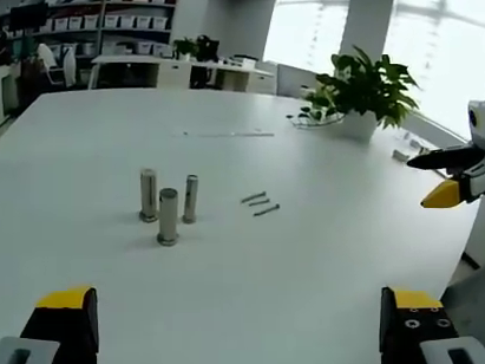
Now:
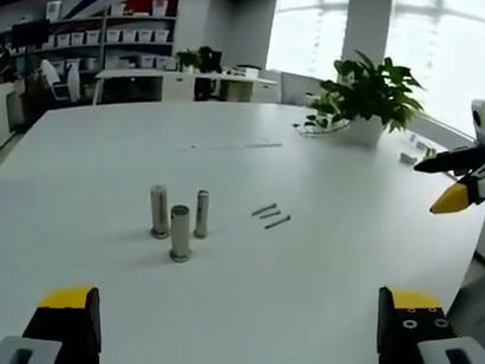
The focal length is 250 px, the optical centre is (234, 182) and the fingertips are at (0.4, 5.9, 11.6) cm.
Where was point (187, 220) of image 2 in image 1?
[175, 203]
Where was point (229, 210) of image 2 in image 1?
[219, 197]
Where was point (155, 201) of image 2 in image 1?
[144, 184]
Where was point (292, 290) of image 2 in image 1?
[279, 278]
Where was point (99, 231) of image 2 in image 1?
[89, 214]
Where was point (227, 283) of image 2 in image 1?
[214, 268]
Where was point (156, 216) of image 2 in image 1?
[145, 199]
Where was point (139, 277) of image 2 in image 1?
[128, 260]
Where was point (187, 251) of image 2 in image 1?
[174, 235]
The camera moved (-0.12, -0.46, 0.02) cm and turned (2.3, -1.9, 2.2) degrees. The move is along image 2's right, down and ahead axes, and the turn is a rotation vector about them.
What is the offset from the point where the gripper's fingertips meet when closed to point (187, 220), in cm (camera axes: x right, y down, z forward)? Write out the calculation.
In image 1: (175, 203)
Lens distortion: small
Corrected for the turn = (175, 203) rotated by (-2.3, 1.9, -2.2) degrees = (184, 215)
Parallax in y = 215 - 220 = -5 px, too small to triangulate
Depth: about 25.2 cm
Right of the camera = (x - centre x) * depth / focal length = (187 - 234) * 25.2 / 250 = -4.7 cm
Down from the camera = (y - centre y) * depth / focal length = (220 - 182) * 25.2 / 250 = 3.8 cm
Offset = (right, down, depth) - fingertips = (-4.7, 3.8, 25.2) - (0.4, 5.9, 11.6) = (-5.1, -2.1, 13.6) cm
Between the fingers? no
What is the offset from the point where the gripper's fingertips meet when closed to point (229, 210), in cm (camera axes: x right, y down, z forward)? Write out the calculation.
In image 1: (219, 197)
Lens distortion: small
Corrected for the turn = (219, 197) rotated by (-2.3, 1.9, -2.2) degrees = (228, 207)
Parallax in y = 207 - 210 = -3 px, too small to triangulate
Depth: about 37.4 cm
Right of the camera = (x - centre x) * depth / focal length = (229 - 234) * 37.4 / 250 = -0.7 cm
Down from the camera = (y - centre y) * depth / focal length = (210 - 182) * 37.4 / 250 = 4.2 cm
Offset = (right, down, depth) - fingertips = (-0.7, 4.2, 37.4) - (0.4, 5.9, 11.6) = (-1.1, -1.7, 25.8) cm
Between the fingers? no
